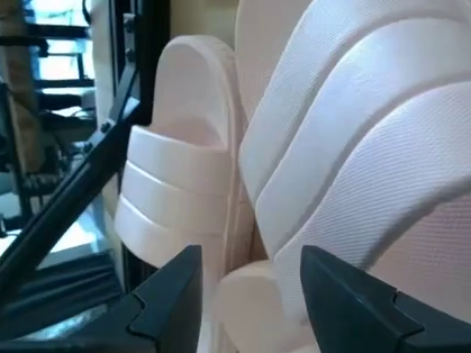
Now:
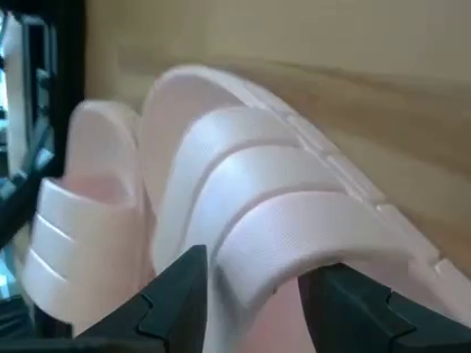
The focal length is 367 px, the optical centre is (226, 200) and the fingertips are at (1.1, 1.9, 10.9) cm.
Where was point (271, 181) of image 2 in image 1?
[419, 71]
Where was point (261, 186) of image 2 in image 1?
[405, 79]
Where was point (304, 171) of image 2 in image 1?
[469, 51]
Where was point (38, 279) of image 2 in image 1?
[129, 223]
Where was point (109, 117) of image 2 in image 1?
[199, 48]
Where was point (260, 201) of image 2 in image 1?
[401, 101]
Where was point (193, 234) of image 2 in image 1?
[298, 156]
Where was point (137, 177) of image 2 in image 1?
[230, 115]
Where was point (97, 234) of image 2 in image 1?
[187, 177]
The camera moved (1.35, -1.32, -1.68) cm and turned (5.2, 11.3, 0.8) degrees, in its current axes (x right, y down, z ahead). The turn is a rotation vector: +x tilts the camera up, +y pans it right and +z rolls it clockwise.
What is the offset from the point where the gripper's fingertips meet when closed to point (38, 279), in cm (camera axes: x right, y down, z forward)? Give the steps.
Same point in image 1: (129, 223)
Lens distortion: small
Corrected for the turn = (129, 223) rotated by (-5.2, -11.3, -0.8) degrees = (45, 262)
Parallax in y = 262 - 279 = -17 px
Pixels from centre = 262 - 200 = 62 px
Depth = (focal length * move down - pixels from centre * move ahead) / parallax = (367 * (-1.32) - 62 * (-1.68)) / (-17) = (-484.44 - (-104.16)) / (-17) = -380.28 / (-17) = 22.4 cm
Right of the camera = (x - centre x) * depth / focal length = (38 - 226) * 22.4 / 367 = -11.5 cm
Down from the camera = (y - centre y) * depth / focal length = (279 - 200) * 22.4 / 367 = 4.8 cm
Offset = (right, down, depth) - fingertips = (-11.5, 4.8, 22.4) - (1.1, 1.9, 10.9) = (-12.6, 2.9, 11.5) cm
If I closed now, would that point be between the fingertips? no
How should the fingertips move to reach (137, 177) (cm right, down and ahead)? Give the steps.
Same point in image 1: (230, 115)
Lens distortion: small
Corrected for the turn = (230, 115) rotated by (-5.2, -11.3, -0.8) degrees = (156, 149)
Parallax in y = 149 - 177 = -28 px
Pixels from centre = 149 - 200 = -51 px
Depth = (focal length * move down - pixels from centre * move ahead) / parallax = (367 * (-1.32) - (-51) * (-1.68)) / (-28) = (-484.44 - 85.68) / (-28) = -570.12 / (-28) = 20.4 cm
Right of the camera = (x - centre x) * depth / focal length = (137 - 226) * 20.4 / 367 = -4.9 cm
Down from the camera = (y - centre y) * depth / focal length = (177 - 200) * 20.4 / 367 = -1.3 cm
Offset = (right, down, depth) - fingertips = (-4.9, -1.3, 20.4) - (1.1, 1.9, 10.9) = (-6.0, -3.2, 9.5) cm
If I closed now, would that point be between the fingertips? no
